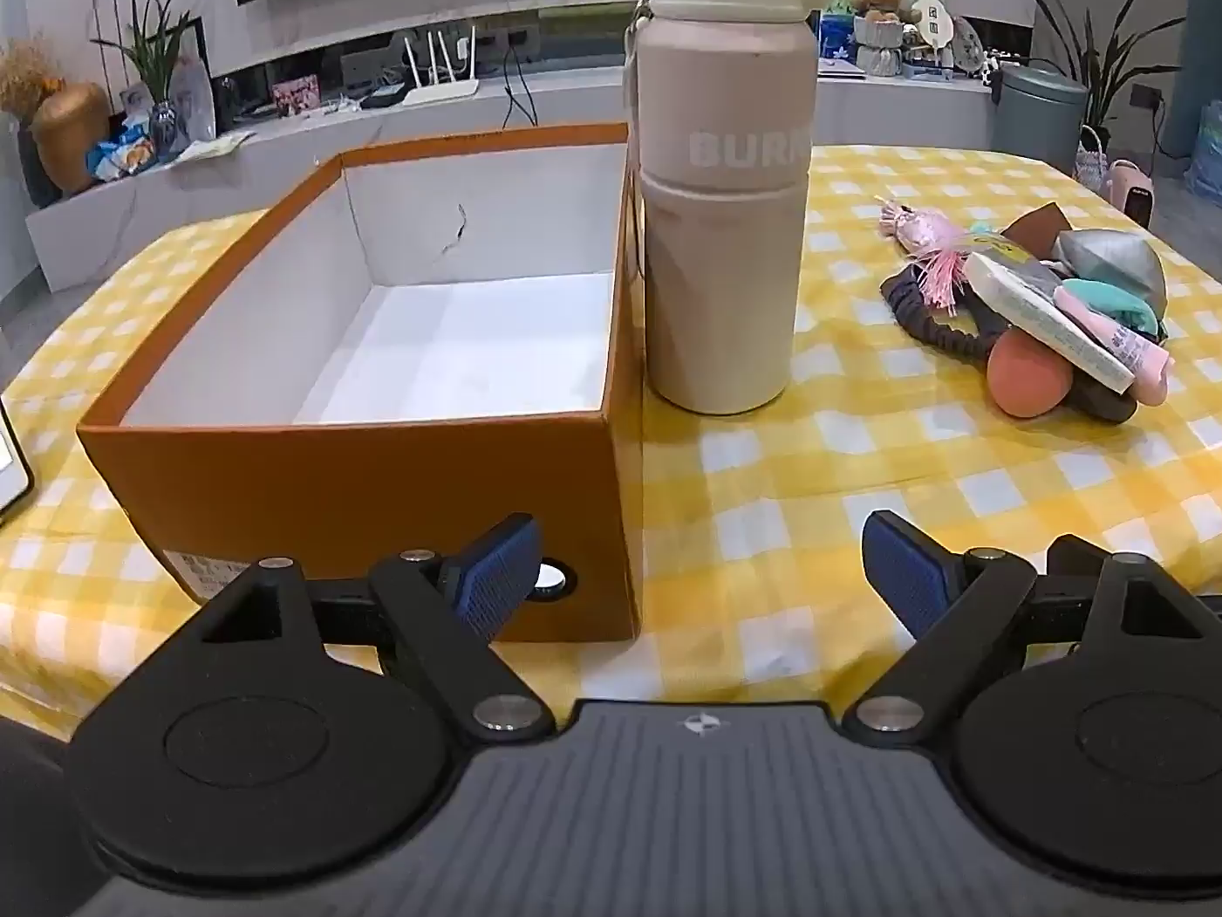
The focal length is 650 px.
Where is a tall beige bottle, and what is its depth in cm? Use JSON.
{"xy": [725, 177], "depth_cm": 26.0}
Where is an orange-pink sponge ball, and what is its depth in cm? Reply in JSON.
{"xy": [1028, 375], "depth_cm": 32.0}
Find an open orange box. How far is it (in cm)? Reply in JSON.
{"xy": [366, 396], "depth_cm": 34.5}
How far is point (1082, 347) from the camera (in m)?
0.284
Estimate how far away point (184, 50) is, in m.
1.277
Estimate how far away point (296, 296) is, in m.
0.333
